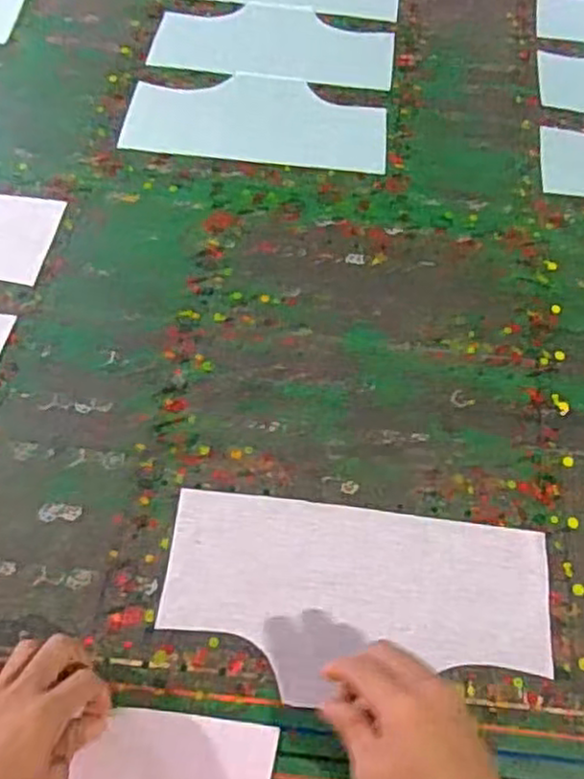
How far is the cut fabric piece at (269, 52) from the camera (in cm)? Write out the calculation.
Endpoints: (157, 30), (394, 56)
Real span ≈ 31.4 cm
Span in pixels = √((394 - 157)² + (56 - 30)²) = 238 px
Focal length ≈ 690 px
Distance = focal length · real span / span in pixels = 690 · 31.4 / 238 = 91.0 cm
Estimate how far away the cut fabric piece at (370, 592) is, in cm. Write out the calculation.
Endpoints: (161, 592), (551, 640)
Real span ≈ 31.4 cm
Span in pixels = √((551 - 161)² + (640 - 592)²) = 393 px
Distance = focal length · real span / span in pixels = 690 · 31.4 / 393 = 55.1 cm
